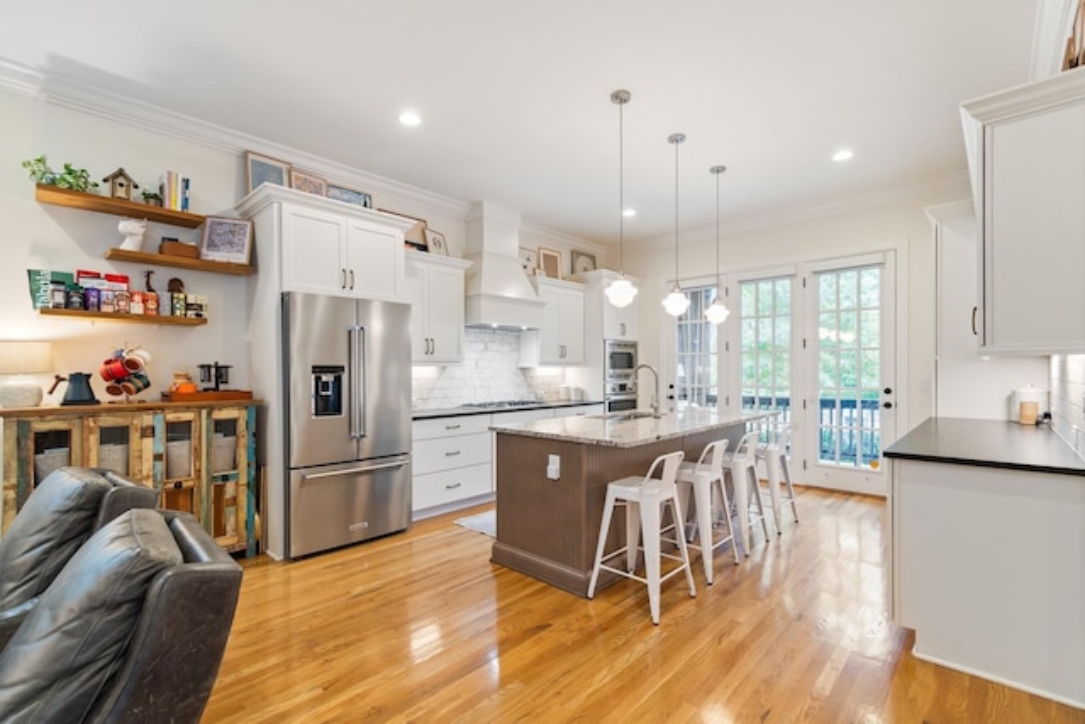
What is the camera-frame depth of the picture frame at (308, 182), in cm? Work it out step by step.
Edges: (290, 177), (327, 188)
Physical span across the line of sight: about 31.0 cm
Span in pixels = sqrt((327 - 290)^2 + (188 - 177)^2) = 39 px
Focal length: about 520 px
Distance = focal length * physical span / span in pixels = 520 * 31.0 / 39 = 413.3 cm
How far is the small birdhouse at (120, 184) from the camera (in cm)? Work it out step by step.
Edges: (102, 185), (138, 185)
Physical span across the line of sight: about 22.1 cm
Span in pixels = 138 - 102 = 36 px
Distance = focal length * physical span / span in pixels = 520 * 22.1 / 36 = 319.2 cm
